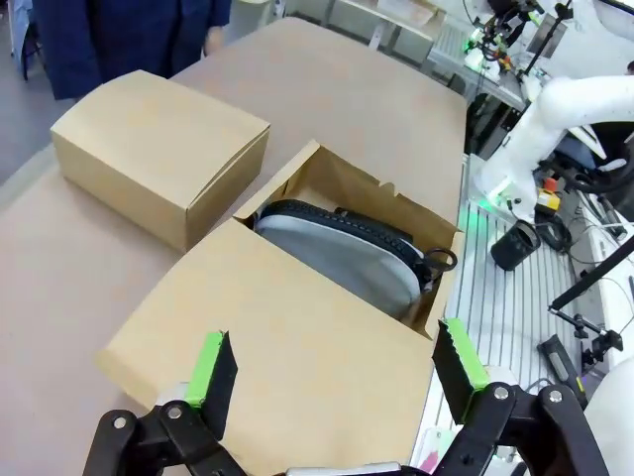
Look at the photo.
Along the camera's viewing axis, the point at 327,326 is 12 inches out.
The point at 374,244 appears at a camera distance of 16 inches.
In this image, the depth of the point at 213,247 is roughly 12 inches.
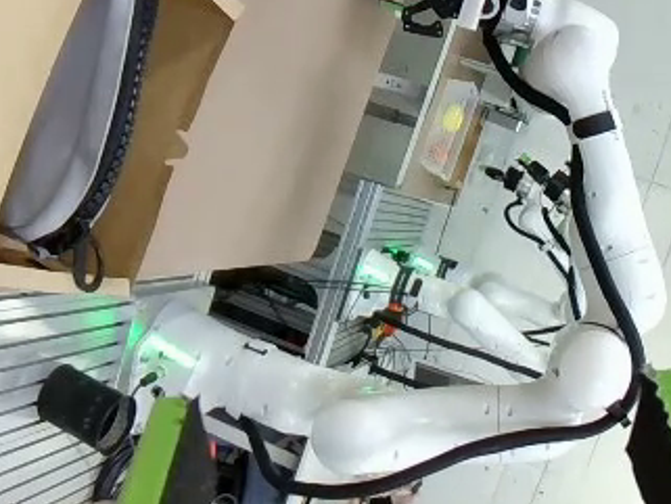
Along the camera's viewing axis, the point at 302,325 is 107 inches out.
The point at 247,396 appears at a camera distance of 42 inches.
In this image, the depth of the point at 289,36 is roughly 34 inches.
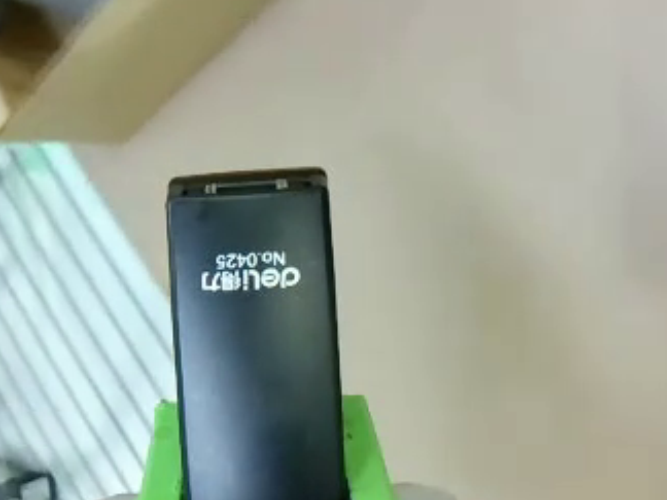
Along the camera's viewing axis, the point at 657,25 is 10 inches out.
The point at 118,97 appears at a camera distance of 13 inches.
In this image, the depth of the point at 233,48 is roughly 14 inches.
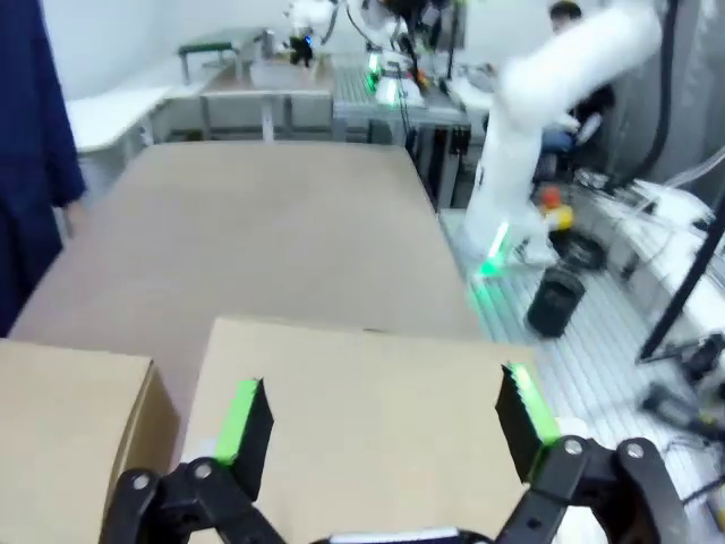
Along the camera's viewing axis, the point at 654,401 is 21 inches out.
The point at 382,498 appears at a camera distance of 11 inches.
In this image, the depth of the point at 299,270 is roughly 21 inches.
